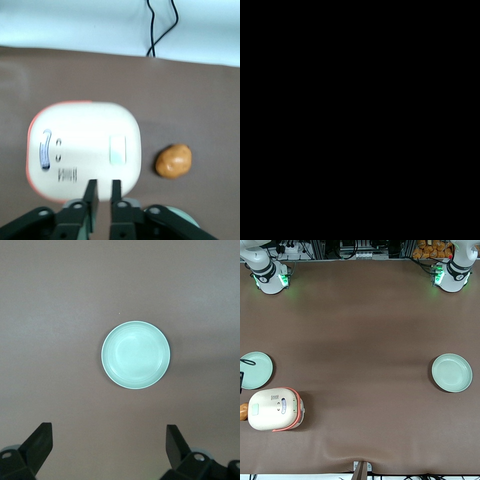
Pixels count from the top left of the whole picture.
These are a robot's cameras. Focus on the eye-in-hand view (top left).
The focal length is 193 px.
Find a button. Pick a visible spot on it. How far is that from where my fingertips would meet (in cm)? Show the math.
Where the fingertips would meet: at (106, 186), depth ~ 15.5 cm
Button: at (117, 150), depth ~ 31.0 cm
Ahead = object depth - fingertip depth = 31.0 - 15.5 = 15.5 cm
Right of the fingertips ~ 0.8 cm
Down from the fingertips ~ -0.4 cm
Total distance = sqrt(ahead**2 + right**2 + down**2) = sqrt(15.5**2 + 0.8**2 + (-0.4)**2) = 15.5 cm
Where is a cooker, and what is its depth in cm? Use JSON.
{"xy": [84, 150], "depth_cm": 30.9}
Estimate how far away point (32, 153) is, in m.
0.314
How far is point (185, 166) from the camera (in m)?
0.438
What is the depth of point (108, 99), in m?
0.515
